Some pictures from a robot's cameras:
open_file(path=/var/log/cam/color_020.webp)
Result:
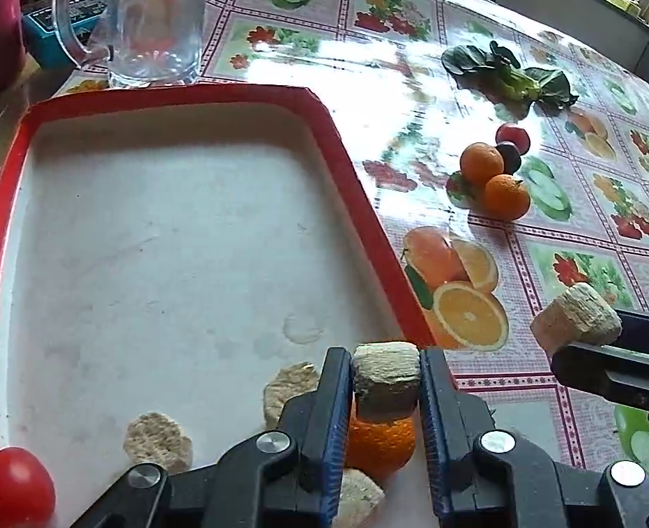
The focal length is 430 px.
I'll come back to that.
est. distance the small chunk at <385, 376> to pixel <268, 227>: 15.0 cm
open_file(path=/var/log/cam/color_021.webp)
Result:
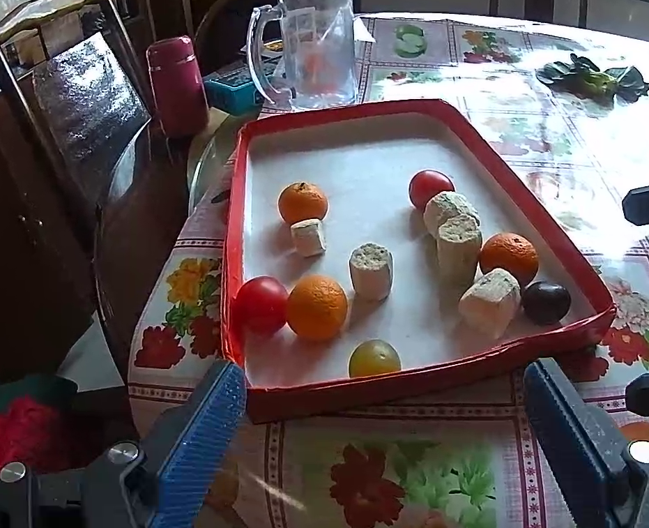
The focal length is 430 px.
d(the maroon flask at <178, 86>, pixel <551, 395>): 55.3 cm
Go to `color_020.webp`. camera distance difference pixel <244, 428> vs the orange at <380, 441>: 2.4 cm
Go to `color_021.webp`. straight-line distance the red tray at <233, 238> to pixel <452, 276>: 14.1 cm
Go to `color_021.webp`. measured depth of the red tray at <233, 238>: 27.8 cm
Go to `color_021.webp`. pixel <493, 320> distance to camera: 21.2 cm
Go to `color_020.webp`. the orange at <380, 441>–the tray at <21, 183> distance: 24.2 cm
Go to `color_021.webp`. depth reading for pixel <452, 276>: 25.1 cm
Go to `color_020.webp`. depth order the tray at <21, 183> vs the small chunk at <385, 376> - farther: the tray
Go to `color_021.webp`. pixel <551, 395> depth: 9.0 cm
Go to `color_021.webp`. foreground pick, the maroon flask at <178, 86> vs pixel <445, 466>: pixel <445, 466>
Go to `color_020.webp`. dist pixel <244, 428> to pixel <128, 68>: 26.6 cm
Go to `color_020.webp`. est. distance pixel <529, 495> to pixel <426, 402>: 4.2 cm
